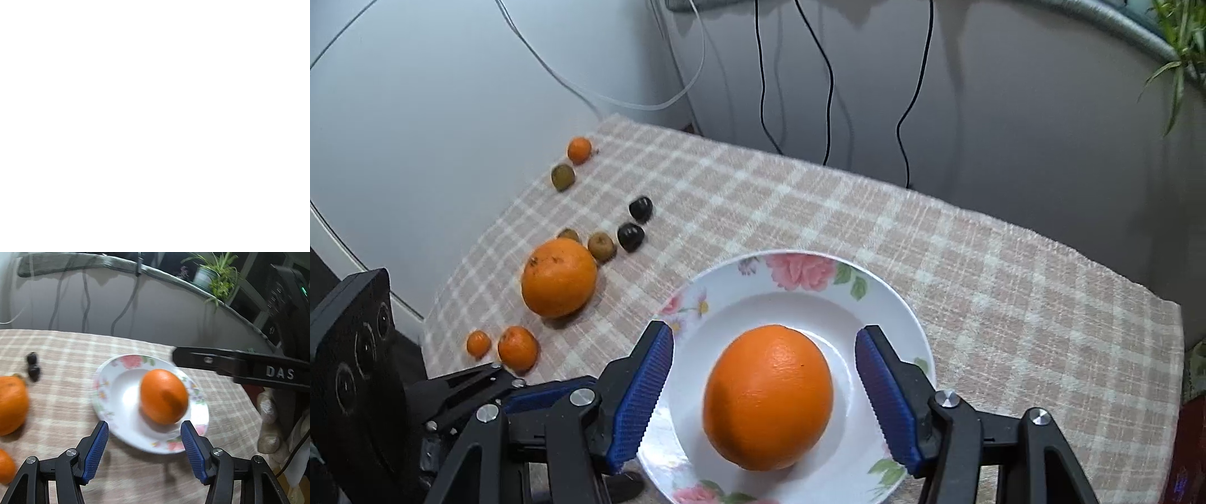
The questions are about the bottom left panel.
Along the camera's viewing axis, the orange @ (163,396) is 18.2 centimeters out.
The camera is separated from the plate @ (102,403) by 17.1 centimeters.
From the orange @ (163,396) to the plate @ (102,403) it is 7.6 centimeters.
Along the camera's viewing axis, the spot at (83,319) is 45.1 centimeters out.
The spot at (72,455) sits 6.7 centimeters from the camera.
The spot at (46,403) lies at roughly 16.1 centimeters from the camera.
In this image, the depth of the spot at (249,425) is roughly 30.4 centimeters.
